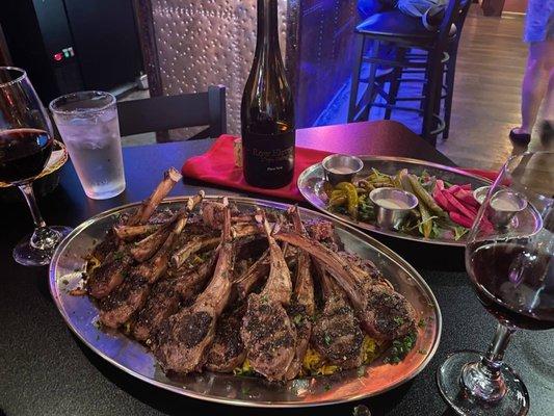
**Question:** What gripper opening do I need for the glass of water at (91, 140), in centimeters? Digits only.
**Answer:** 7.5

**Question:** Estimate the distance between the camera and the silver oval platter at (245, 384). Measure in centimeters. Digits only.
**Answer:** 66.2

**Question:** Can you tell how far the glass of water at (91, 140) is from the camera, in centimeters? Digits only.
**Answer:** 91.5

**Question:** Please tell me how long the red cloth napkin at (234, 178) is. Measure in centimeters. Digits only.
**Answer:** 47.7

